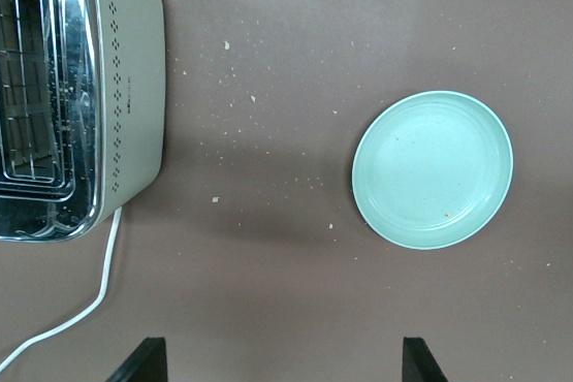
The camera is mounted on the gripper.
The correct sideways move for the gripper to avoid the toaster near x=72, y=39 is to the right.
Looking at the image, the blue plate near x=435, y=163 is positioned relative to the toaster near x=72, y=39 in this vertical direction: down.
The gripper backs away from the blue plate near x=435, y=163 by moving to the left.
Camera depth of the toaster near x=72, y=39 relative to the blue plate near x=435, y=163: closer.
